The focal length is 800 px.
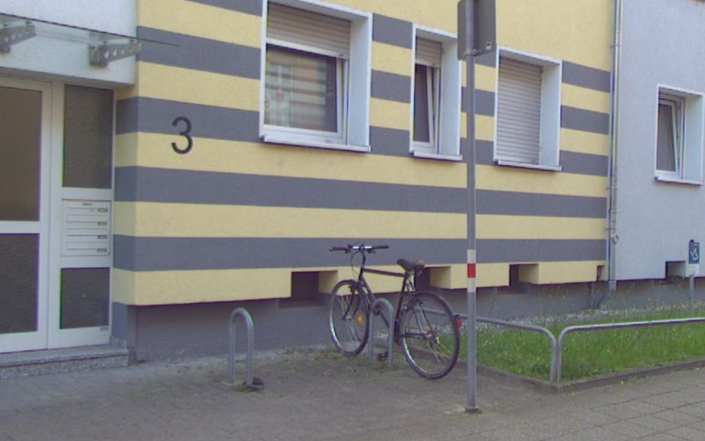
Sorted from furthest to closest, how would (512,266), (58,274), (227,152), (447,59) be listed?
(512,266), (447,59), (227,152), (58,274)

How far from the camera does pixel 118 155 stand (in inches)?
272

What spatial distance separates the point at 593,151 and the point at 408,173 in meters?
3.38

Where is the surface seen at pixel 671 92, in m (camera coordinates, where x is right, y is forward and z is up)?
(4.96, 12.15, 1.91)

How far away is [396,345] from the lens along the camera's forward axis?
6899 mm

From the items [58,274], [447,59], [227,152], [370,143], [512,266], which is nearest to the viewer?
[58,274]

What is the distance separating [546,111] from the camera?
1027cm

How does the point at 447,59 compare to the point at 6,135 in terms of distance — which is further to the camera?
the point at 447,59

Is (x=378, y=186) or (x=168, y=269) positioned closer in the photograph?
(x=168, y=269)

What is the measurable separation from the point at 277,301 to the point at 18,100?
310cm

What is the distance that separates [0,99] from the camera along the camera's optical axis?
302 inches

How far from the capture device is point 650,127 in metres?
11.3

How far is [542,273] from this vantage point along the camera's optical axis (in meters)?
9.94

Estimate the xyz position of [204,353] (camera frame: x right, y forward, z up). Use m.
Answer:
(-1.32, 7.17, -1.14)

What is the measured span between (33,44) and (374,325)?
354 cm

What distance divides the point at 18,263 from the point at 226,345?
190 centimetres

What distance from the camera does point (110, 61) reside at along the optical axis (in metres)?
6.46

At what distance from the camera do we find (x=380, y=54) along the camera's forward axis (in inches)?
321

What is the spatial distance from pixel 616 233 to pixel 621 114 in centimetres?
160

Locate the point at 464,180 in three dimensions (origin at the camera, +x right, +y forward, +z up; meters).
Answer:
(1.28, 9.05, 0.44)

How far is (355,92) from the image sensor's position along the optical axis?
326 inches

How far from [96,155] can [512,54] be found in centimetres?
535

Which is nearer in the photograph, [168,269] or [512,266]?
[168,269]
